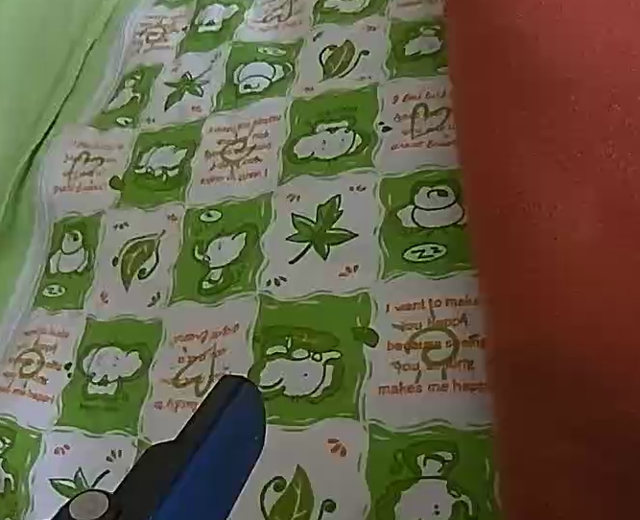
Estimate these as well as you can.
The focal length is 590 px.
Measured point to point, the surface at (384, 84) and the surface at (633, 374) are 7 inches apart.
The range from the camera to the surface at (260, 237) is 9 inches.
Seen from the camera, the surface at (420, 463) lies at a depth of 6 inches.
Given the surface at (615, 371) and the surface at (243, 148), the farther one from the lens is the surface at (243, 148).
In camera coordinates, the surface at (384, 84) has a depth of 10 inches.
